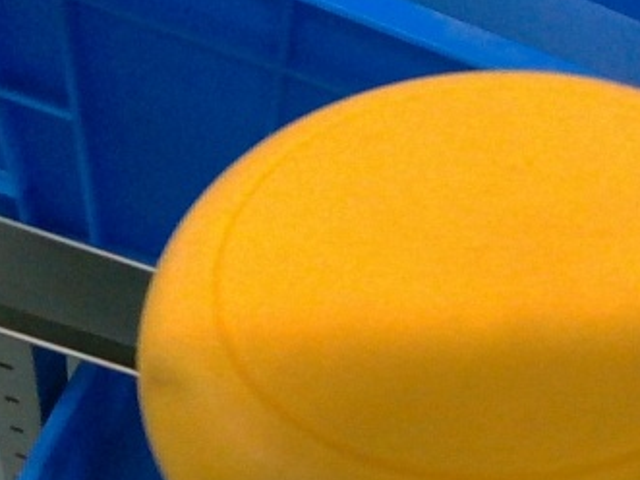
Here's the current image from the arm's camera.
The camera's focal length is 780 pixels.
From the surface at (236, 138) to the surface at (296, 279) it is 0.189 meters.
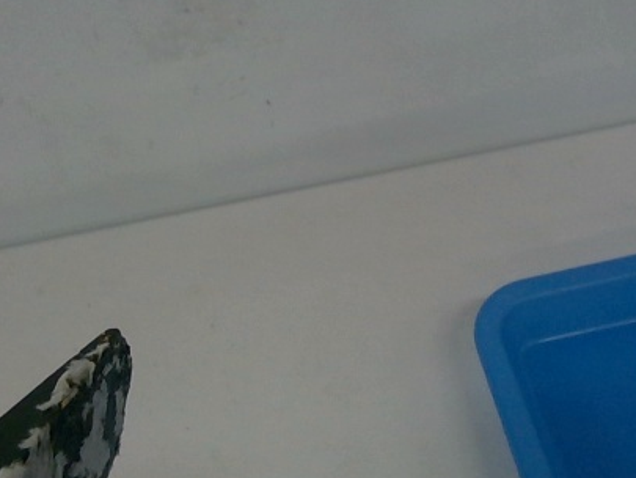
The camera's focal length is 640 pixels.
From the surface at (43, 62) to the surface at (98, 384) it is 0.434 meters.
